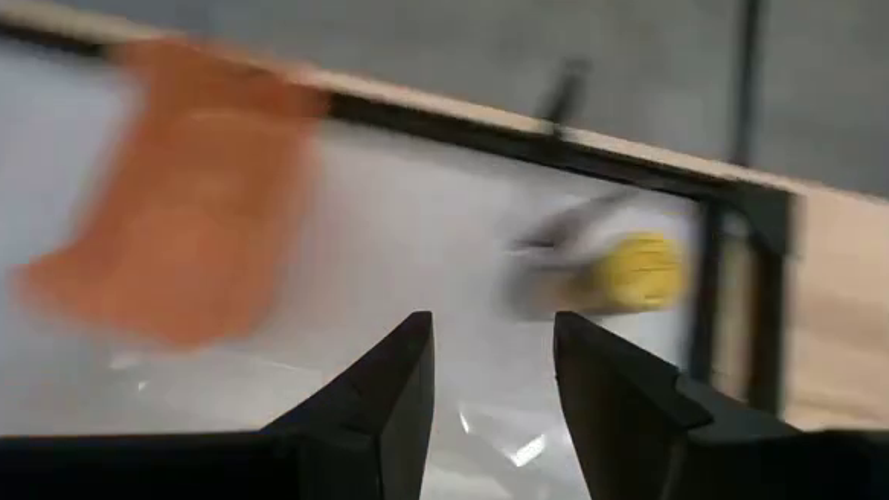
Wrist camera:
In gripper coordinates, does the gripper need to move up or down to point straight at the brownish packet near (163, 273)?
Move the gripper down.
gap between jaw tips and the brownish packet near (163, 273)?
35.9 centimeters in a straight line.
